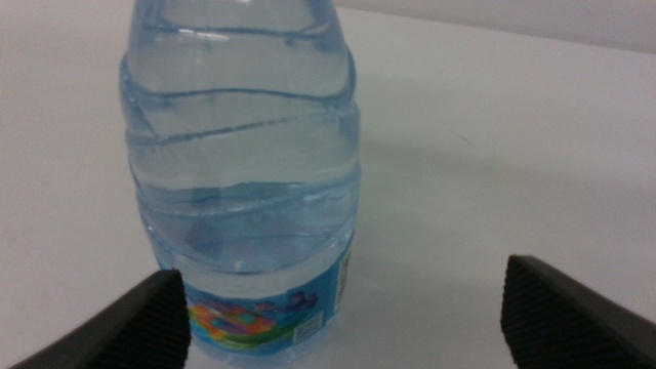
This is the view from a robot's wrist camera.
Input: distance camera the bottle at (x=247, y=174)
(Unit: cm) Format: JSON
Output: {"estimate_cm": 24}
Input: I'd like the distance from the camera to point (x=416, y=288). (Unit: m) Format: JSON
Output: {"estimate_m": 0.20}
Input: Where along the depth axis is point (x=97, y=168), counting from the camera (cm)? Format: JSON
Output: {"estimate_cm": 24}
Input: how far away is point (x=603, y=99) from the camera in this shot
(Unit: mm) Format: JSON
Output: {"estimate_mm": 313}
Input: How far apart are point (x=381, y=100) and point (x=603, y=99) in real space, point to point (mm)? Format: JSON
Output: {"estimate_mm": 152}
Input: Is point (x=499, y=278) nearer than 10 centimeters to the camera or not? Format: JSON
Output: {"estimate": false}
